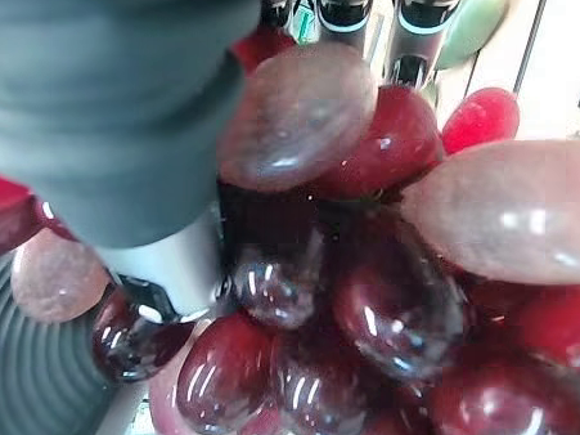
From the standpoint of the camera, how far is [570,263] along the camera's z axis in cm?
7.2

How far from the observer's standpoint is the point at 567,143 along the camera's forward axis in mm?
77

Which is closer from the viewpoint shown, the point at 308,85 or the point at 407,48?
the point at 308,85

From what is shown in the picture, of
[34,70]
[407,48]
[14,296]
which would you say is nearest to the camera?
[34,70]

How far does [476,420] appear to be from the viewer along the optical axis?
74mm

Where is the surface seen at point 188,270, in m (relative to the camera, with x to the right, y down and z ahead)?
(-0.018, 0.010, 0.073)

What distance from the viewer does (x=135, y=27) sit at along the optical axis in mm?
42

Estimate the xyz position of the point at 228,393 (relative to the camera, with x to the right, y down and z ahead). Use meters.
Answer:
(-0.013, 0.038, 0.089)

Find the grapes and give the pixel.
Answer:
(401, 299)

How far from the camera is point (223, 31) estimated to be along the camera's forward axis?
5.1cm

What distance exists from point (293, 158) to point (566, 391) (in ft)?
0.202

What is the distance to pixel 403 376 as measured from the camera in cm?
7.9

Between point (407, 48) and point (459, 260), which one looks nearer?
point (459, 260)

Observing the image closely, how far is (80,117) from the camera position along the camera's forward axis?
0.046m

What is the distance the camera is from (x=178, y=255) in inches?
2.73

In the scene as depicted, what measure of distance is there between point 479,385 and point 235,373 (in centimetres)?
4.8

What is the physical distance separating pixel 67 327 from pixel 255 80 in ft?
0.260

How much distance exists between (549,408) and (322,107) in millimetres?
64
